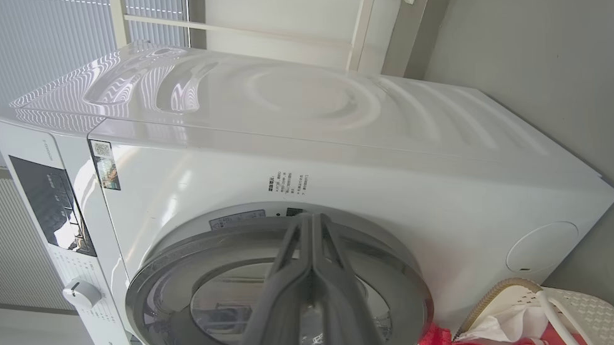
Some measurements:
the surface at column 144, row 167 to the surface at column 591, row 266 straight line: 67.1 centimetres.
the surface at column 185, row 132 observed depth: 39.7 centimetres.
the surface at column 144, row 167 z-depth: 36.7 centimetres.
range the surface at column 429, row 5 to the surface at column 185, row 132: 99.1 centimetres.
